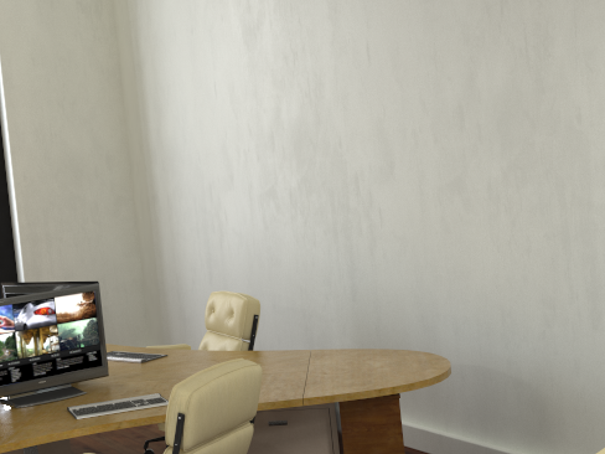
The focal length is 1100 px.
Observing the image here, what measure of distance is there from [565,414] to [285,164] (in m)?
2.79

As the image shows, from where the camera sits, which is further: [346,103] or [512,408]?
[346,103]

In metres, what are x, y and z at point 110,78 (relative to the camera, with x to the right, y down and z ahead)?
(-1.77, -1.38, 10.09)

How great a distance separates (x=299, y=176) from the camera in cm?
780

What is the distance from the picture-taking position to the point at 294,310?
807cm

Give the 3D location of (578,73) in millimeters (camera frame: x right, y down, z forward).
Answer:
(1305, -744, 5623)

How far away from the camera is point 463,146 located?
20.9ft

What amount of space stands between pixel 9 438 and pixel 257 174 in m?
3.81

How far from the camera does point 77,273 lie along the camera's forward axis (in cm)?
991

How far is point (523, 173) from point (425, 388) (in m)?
1.61

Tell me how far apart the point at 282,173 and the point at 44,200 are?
280 centimetres

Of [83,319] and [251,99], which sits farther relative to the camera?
[251,99]

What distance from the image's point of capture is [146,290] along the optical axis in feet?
33.5

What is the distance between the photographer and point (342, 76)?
7.22 metres

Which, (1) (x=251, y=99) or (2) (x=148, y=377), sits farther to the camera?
(1) (x=251, y=99)

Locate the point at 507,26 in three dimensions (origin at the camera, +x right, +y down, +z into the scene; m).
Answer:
(1.04, -1.04, 5.97)

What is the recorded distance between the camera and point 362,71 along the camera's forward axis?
23.1 ft

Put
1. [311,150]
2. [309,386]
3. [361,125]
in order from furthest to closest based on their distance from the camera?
1. [311,150]
2. [361,125]
3. [309,386]

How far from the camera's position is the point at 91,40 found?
9.97 m

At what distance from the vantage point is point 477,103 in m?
6.22

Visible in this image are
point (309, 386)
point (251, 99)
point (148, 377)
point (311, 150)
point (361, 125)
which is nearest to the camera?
point (309, 386)

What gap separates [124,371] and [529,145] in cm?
251

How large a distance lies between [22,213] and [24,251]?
0.34m
